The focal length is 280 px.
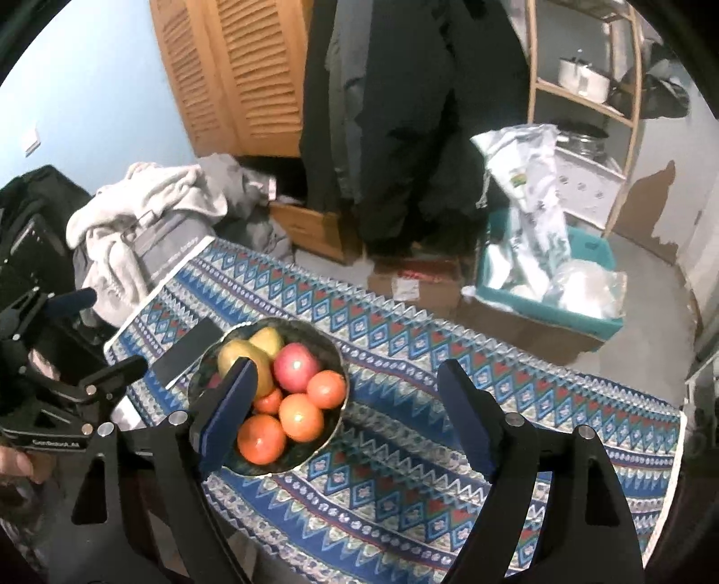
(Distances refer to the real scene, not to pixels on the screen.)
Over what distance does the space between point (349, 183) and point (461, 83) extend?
0.34 m

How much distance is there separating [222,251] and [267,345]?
0.31 meters

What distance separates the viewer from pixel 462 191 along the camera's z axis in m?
0.53

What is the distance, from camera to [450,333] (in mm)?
376

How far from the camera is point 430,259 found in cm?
81.7

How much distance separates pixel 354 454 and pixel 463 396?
0.26 m

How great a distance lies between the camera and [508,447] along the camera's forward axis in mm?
62

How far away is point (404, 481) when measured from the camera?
26.9 centimetres

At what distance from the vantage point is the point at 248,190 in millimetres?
849

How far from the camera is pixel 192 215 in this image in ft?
1.95

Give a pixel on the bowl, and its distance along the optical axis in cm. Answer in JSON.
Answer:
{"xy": [333, 355], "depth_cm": 36.0}

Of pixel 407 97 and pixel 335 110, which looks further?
pixel 335 110

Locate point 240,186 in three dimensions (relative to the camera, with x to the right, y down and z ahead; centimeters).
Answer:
(-34.7, -33.8, 80.7)

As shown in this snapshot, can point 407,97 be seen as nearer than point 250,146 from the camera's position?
Yes

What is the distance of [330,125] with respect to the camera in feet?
1.73

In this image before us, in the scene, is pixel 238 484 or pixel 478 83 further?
pixel 478 83

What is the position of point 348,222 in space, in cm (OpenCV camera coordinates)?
(0.3, -22.6, 89.9)

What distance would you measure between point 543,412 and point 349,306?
0.35 metres
